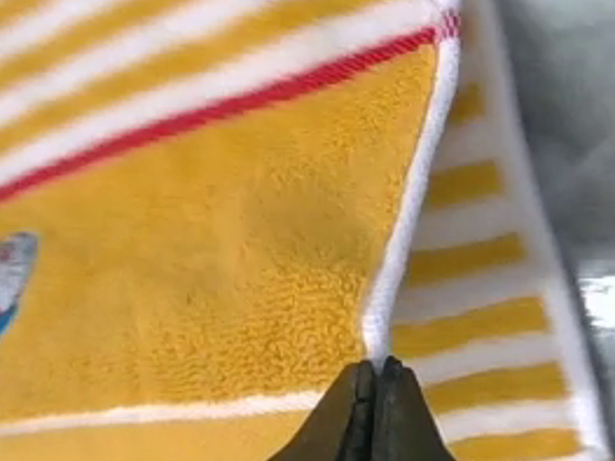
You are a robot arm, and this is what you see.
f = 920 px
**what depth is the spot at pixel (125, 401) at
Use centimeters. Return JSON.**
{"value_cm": 24.2}

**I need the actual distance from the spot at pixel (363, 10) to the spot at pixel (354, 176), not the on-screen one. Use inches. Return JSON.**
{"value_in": 1.4}

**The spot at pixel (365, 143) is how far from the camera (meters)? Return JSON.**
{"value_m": 0.207}

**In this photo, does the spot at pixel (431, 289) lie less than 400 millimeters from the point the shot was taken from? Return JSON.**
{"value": true}

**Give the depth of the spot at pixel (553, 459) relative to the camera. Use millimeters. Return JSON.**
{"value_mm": 204}

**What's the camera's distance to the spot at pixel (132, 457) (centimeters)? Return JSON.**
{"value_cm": 23.8}

